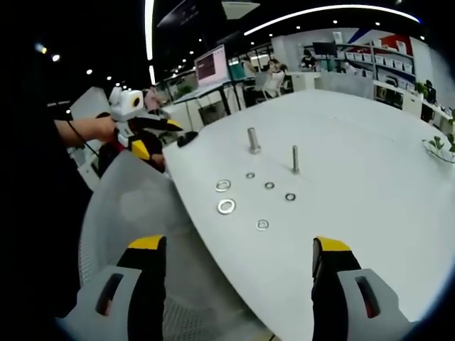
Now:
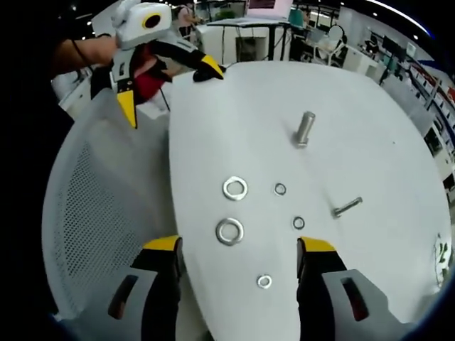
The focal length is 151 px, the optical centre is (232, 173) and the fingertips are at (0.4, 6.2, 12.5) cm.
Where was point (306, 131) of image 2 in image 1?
[254, 140]
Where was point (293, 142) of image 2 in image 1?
[250, 151]
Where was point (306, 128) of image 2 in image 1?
[253, 138]
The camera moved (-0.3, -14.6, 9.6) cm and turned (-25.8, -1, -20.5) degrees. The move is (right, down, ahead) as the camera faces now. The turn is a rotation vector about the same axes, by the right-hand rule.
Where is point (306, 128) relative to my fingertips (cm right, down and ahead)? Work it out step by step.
Same point in image 1: (253, 138)
Lens distortion: too large to triangulate
Depth: about 20.6 cm
Right of the camera: about 11.3 cm
Down from the camera: about -7.1 cm
From the fingertips = (right, down, depth) - fingertips = (11.3, -7.1, 20.6) - (0.4, 6.2, 12.5) = (10.9, -13.3, 8.1) cm
Would the fingertips close on that exact spot? no
